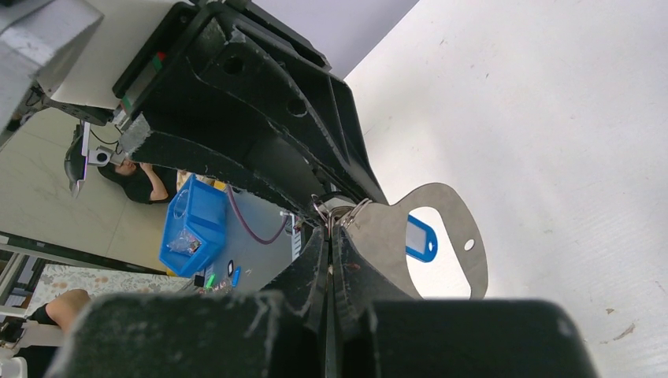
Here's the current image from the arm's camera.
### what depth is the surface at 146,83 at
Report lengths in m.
I'd estimate 0.128 meters.

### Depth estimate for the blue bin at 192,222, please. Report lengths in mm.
837 millimeters from the camera.

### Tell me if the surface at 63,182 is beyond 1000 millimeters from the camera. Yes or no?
Yes

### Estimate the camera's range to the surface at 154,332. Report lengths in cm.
It's 3.1 centimeters away.

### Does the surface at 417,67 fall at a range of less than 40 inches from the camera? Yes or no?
Yes

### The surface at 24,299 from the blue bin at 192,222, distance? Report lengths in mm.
Estimated: 2055 millimeters.

